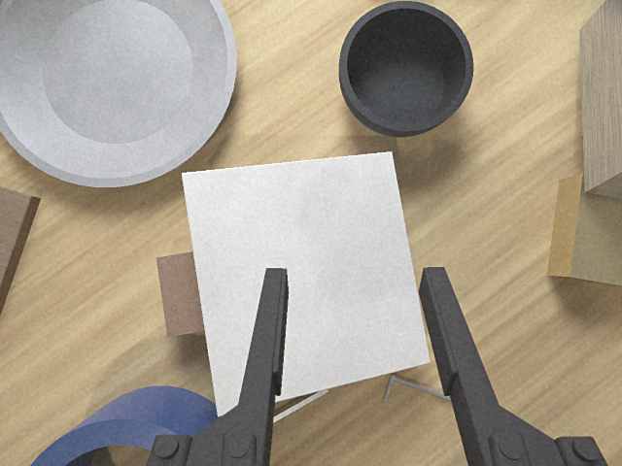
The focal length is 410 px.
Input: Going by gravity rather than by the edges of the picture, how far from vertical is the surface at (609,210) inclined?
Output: 90°
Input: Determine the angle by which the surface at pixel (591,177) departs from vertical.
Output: 0°
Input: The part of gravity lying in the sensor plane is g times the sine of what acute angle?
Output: 4°
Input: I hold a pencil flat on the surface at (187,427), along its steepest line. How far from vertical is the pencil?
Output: 0°
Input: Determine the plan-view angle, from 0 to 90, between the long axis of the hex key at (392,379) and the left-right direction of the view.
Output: 19°
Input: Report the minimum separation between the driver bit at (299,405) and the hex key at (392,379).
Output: 3 cm
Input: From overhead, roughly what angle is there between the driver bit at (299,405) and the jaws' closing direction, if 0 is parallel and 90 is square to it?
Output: 28°
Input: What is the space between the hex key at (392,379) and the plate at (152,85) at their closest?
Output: 16 cm
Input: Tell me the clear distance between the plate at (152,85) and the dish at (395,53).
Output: 6 cm
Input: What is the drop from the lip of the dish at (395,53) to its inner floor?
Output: 2 cm
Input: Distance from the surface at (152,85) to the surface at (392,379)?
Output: 21 cm
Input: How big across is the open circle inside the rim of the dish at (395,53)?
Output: 6 cm
